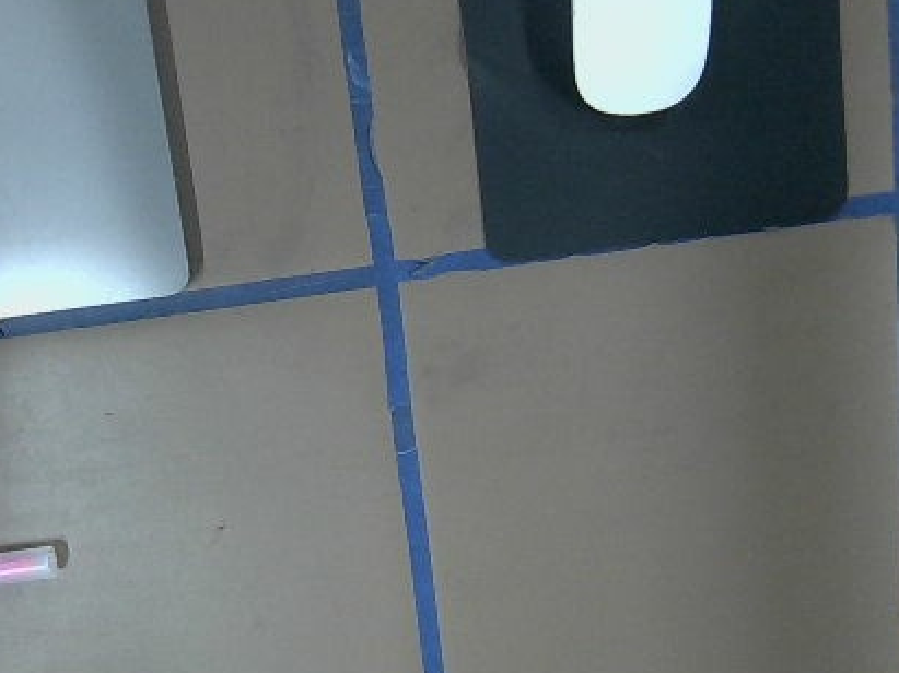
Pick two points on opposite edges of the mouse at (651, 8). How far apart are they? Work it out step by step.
True size ≈ 5.8 cm
Endpoints: (571, 8), (711, 8)
Size in the image = 711 - 571 = 140 px
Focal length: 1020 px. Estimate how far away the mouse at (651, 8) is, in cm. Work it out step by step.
Distance from the camera = focal length * true size / size in the image = 1020 * 5.8 / 140 = 42.3 cm
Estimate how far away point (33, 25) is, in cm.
43.0
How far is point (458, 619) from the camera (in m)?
0.489
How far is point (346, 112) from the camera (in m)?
0.444
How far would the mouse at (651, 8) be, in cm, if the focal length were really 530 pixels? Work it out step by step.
Distance from the camera = focal length * true size / size in the image = 530 * 5.8 / 140 = 22.0 cm
